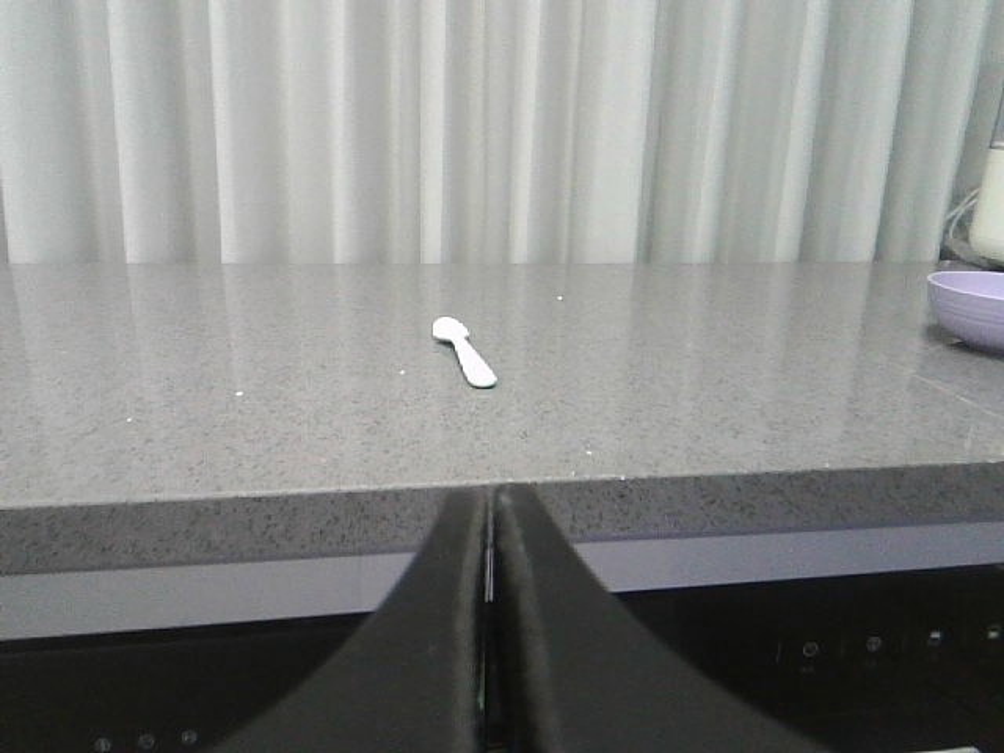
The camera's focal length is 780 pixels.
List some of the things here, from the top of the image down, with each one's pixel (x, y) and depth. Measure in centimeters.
1. white curtain: [132, 130]; 95.1 cm
2. white spoon: [474, 367]; 60.4 cm

